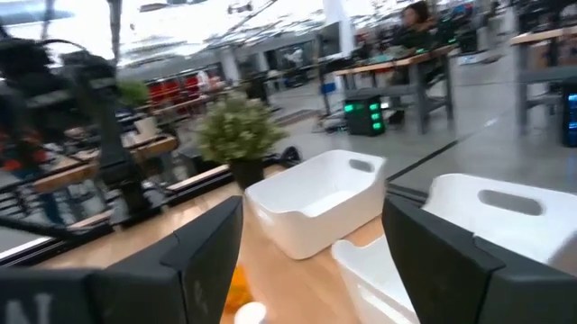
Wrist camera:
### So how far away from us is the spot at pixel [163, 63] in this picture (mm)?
4324

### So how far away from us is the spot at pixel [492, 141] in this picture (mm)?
2415

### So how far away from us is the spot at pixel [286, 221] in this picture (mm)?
376

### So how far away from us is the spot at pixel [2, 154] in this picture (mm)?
1671

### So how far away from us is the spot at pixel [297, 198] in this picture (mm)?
514

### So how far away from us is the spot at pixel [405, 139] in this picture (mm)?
2973

